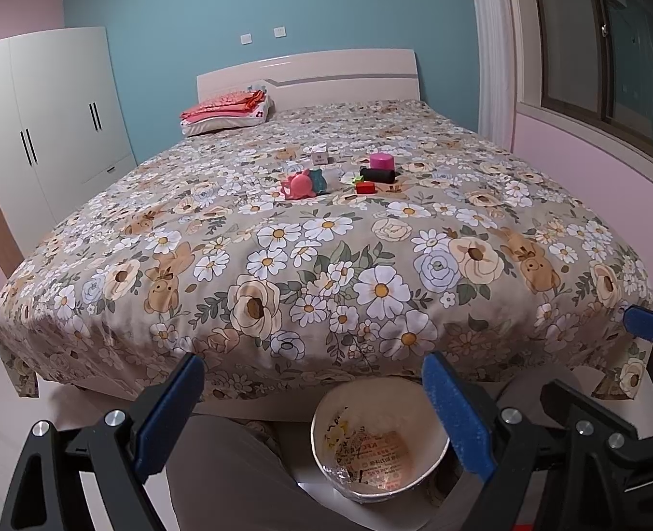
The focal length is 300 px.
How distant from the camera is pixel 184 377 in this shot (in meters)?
0.099

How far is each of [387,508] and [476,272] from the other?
0.599m

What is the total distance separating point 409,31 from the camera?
1.743 metres

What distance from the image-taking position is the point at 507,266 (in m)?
0.389

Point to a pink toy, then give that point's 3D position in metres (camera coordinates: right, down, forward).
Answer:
(299, 186), at (-0.060, -0.178, 0.648)

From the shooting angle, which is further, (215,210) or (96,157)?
(96,157)

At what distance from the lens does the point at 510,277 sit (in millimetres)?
377

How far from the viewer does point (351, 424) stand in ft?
2.038

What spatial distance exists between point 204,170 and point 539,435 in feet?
3.866

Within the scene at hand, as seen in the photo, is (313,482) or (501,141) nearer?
(313,482)

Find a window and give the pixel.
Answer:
(630, 58)

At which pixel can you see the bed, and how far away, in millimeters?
(316, 261), 438 millimeters

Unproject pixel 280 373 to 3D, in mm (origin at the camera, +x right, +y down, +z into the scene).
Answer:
(-71, 168, 439)

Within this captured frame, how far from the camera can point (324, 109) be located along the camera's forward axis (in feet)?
6.356

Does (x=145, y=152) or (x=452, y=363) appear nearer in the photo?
(x=452, y=363)

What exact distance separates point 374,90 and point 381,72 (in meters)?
0.171

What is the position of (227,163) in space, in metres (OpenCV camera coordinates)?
(-0.372, -0.389, 1.032)

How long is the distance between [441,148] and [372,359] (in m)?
0.830

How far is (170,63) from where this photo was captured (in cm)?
190.1

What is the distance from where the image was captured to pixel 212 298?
419 millimetres

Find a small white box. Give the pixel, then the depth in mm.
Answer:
(319, 158), 828 mm

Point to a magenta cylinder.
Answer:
(382, 160)

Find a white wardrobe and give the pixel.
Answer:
(50,116)
